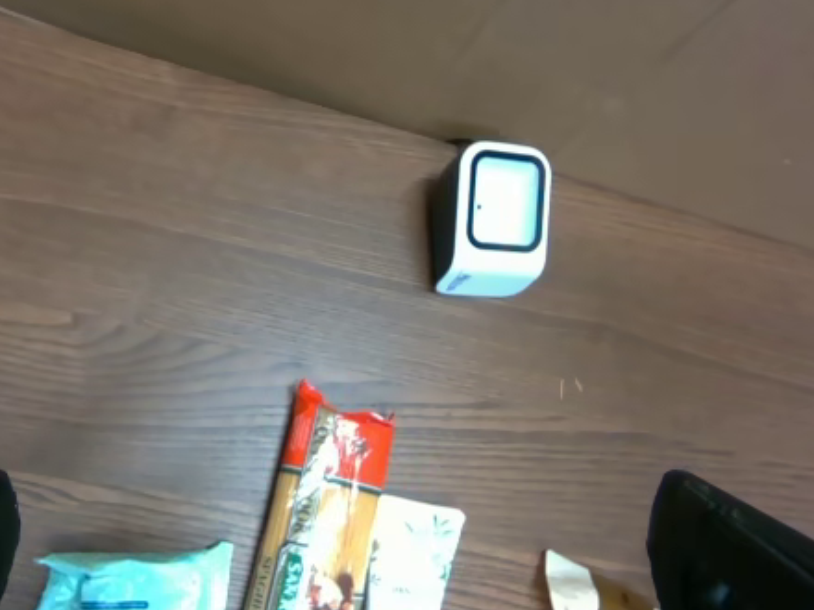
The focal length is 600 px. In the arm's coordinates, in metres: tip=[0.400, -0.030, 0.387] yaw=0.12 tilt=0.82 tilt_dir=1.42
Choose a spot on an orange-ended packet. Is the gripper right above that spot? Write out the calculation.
Orange-ended packet: at (308, 585)
Spot straight below the gripper: (176, 494)
Gap right in the image ≈ 0.095 m
Gap up in the image ≈ -0.061 m
Image right, in the arm's axes = (cos(yaw), sin(yaw)) = (cos(0.12), sin(0.12)) = (0.993, 0.120)
Image up, in the arm's axes = (-sin(yaw), cos(yaw)) = (-0.120, 0.993)
Move = gap right × image right + gap up × image up = 0.095 × (0.993, 0.120) + (-0.061) × (-0.120, 0.993) = (0.102, -0.049) m
Goal = tip + move = (0.400, -0.030) + (0.102, -0.049) = (0.502, -0.079) m
Length of the move = √(0.102² + (-0.049)²) = 0.113 m
Lined up (within 0.02 m)? 0.113 ≥ 0.02, so no
